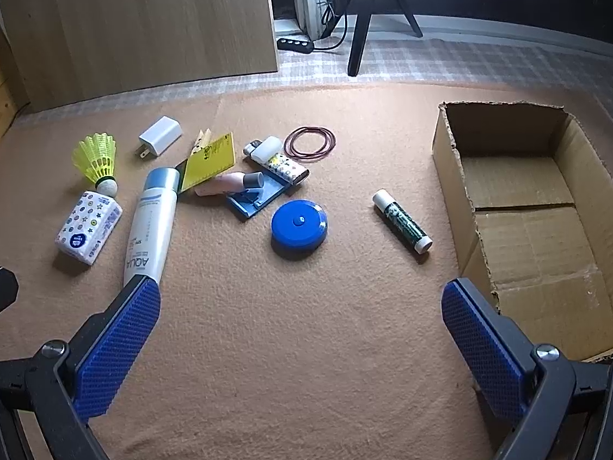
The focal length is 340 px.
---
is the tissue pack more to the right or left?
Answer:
left
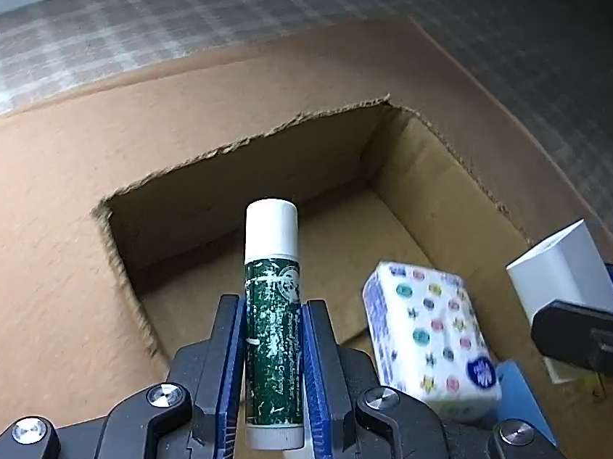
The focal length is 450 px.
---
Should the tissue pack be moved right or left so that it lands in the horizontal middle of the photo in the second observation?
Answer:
left
